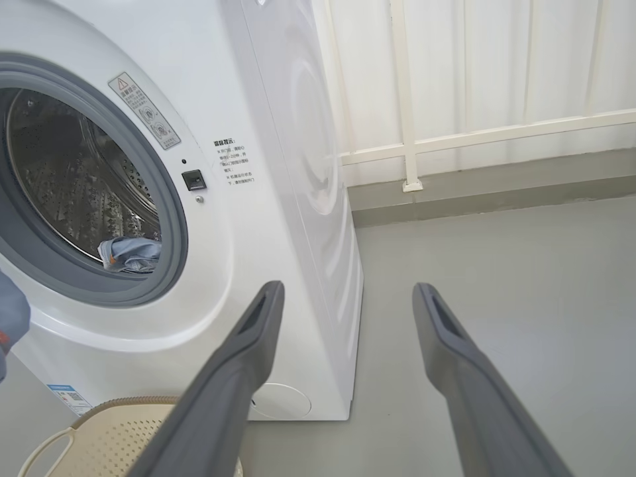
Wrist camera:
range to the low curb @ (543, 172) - 105.2 centimeters
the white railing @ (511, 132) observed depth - 103.3 centimeters
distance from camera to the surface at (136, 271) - 54.3 centimeters
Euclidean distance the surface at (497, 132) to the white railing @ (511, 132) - 4.7 centimeters
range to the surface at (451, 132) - 109.0 centimeters
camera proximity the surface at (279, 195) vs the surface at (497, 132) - The surface at (279, 195)
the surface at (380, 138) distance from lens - 113.4 centimeters
